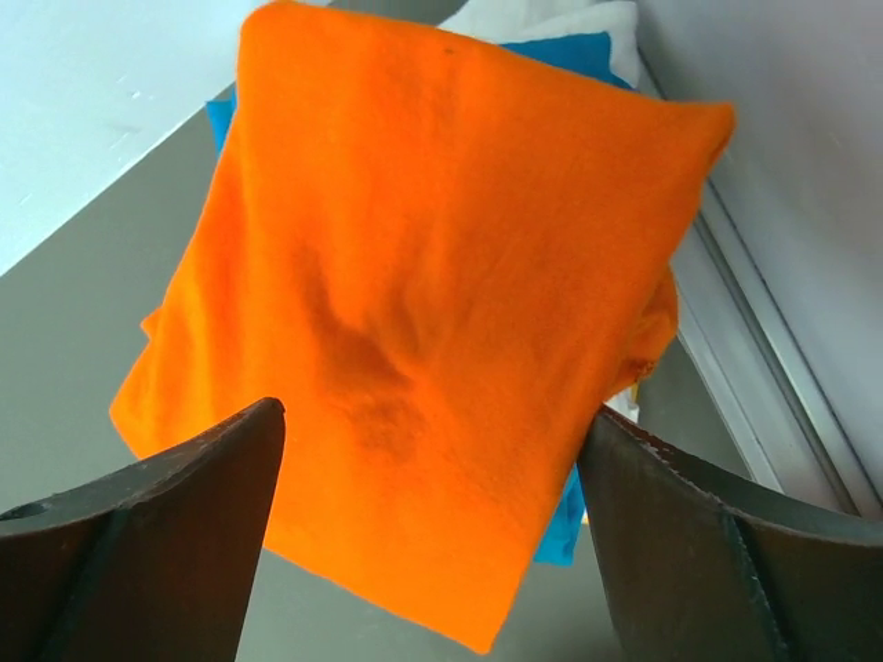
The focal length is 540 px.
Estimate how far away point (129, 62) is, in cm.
28.3
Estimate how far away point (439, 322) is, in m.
0.151
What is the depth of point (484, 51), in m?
0.147
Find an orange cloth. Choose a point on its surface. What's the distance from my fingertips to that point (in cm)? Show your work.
Where the fingertips would meet: at (427, 409), depth ≈ 14.9 cm
Orange cloth: at (446, 219), depth ≈ 14.8 cm
Ahead = object depth - fingertip depth = 14.8 - 14.9 = -0.1 cm
Right of the fingertips ≈ 0.5 cm
Down from the fingertips ≈ -5.2 cm
Total distance = √(ahead² + right² + down²) = √((-0.1)² + 0.5² + (-5.2)²) = 5.2 cm
